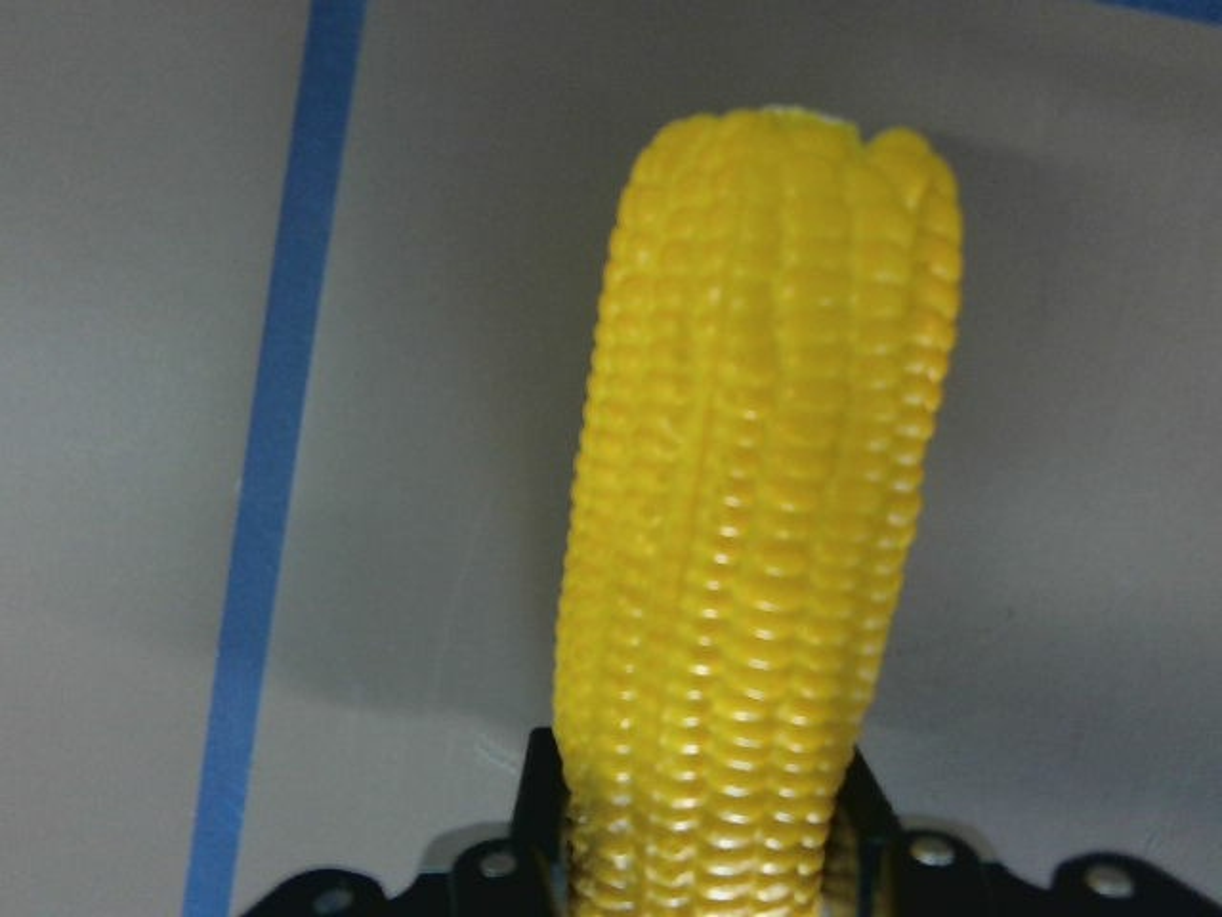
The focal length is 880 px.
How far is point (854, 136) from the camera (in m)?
0.115
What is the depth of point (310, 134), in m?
0.159
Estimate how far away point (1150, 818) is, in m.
0.164
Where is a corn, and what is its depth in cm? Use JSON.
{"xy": [774, 339], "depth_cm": 10.9}
